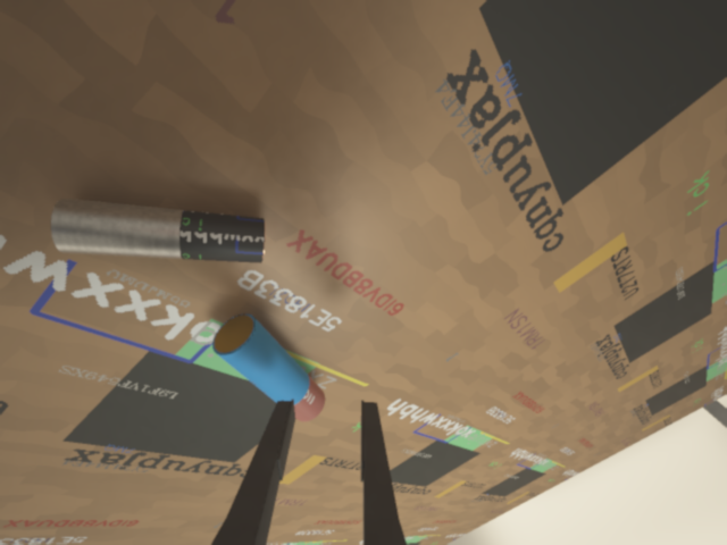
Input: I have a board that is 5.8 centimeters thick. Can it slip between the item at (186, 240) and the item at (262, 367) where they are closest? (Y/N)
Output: N
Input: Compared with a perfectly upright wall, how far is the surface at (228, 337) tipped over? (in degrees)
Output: 0
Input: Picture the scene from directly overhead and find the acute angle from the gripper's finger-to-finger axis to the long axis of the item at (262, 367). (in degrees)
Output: 69
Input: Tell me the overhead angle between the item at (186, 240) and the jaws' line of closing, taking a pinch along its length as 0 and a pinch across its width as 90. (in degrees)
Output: 14
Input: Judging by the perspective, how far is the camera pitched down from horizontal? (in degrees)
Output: 48
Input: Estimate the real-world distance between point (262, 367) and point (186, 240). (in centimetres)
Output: 5.8
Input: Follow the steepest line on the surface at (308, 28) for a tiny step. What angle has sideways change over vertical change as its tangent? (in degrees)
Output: 90
